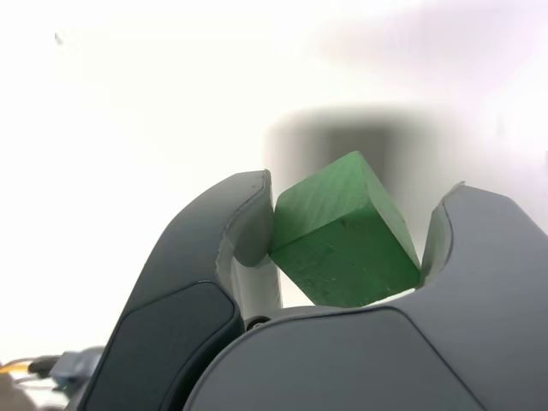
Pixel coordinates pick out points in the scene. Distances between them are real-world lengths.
Prompt: Give me the direct distance from the spot at (516, 163) to the spot at (416, 223). Tell me briefly.
Response: Just about 3.1 in.

Prompt: So how far away from us is the spot at (165, 69) in this picture? Answer in a sentence.
Response: It's 8.8 in away.

Prompt: What's the camera's distance to the spot at (50, 21)? Tell me briefly.
Response: Close to 8.5 in.

Prompt: Camera distance of the spot at (516, 163)? Tell me briefly.
Response: Roughly 9.0 in from the viewpoint.

Prompt: which is nearer, the spot at (284, 261) or the spot at (217, 14)
Tell me briefly.
Response: The spot at (284, 261), by the look of it.

Prompt: What's the depth to the spot at (26, 372)? Tell me briefly.
Response: 16.5 in.

Prompt: How far back from the lens is the spot at (416, 223)? Tell me briefly.
Response: About 10.3 in.

